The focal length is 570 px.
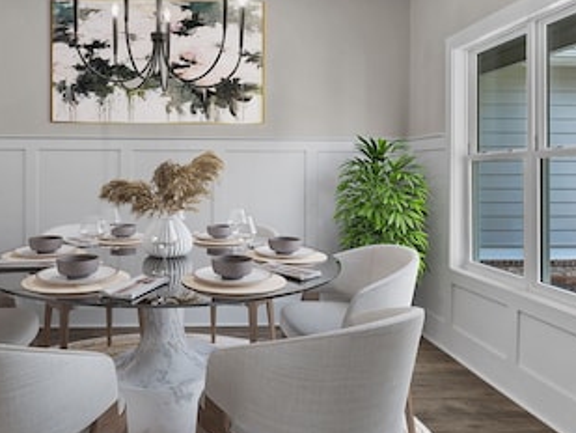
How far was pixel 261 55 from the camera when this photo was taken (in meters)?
4.17

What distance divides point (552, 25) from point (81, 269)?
256cm

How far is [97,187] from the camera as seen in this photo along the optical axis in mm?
4058

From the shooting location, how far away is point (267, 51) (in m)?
4.18

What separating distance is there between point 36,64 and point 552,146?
11.0ft

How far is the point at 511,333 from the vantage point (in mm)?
3233

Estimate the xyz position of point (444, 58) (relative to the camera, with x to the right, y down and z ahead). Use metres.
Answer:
(1.01, -1.05, 3.84)

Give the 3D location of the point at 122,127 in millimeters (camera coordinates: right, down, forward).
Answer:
(-1243, -662, 4048)

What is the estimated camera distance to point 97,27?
12.9 ft

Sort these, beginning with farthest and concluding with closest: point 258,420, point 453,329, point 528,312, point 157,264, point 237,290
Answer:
point 453,329, point 528,312, point 157,264, point 237,290, point 258,420

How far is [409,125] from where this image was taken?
175 inches

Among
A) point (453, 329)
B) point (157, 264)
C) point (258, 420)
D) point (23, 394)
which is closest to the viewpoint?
point (23, 394)

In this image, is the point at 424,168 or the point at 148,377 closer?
the point at 148,377

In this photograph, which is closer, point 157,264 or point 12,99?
point 157,264

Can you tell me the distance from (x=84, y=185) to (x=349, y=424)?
3.07 meters

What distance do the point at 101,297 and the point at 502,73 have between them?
271cm

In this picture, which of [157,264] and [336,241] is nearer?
[157,264]

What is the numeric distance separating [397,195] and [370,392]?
7.77 ft

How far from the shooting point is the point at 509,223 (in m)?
3.42

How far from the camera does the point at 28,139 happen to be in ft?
12.9

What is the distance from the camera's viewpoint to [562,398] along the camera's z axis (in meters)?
2.85

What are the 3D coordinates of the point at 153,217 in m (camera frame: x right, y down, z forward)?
(-0.55, 0.00, 2.27)

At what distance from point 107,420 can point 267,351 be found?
499 mm
